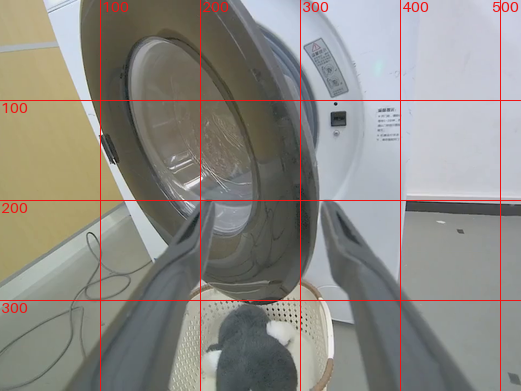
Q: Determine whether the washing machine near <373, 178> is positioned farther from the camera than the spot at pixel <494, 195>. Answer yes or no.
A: No.
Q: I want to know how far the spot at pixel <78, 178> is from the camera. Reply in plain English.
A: The distance from the camera to the spot at pixel <78, 178> comes out to 1060 mm.
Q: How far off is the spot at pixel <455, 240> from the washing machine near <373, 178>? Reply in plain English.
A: Measured point to point, the washing machine near <373, 178> and the spot at pixel <455, 240> are 583 mm apart.
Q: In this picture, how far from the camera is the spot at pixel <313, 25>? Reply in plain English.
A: As far as I can tell, the spot at pixel <313, 25> is 345 mm from the camera.
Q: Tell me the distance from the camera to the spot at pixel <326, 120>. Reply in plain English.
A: The depth at the spot at pixel <326, 120> is 402 mm.
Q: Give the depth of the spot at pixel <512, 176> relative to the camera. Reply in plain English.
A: The spot at pixel <512, 176> sits 761 mm from the camera.
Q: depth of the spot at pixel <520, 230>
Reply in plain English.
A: The z-distance from the camera to the spot at pixel <520, 230> is 762 mm.
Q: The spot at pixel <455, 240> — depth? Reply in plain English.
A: Looking through the camera, the spot at pixel <455, 240> is about 778 mm away.
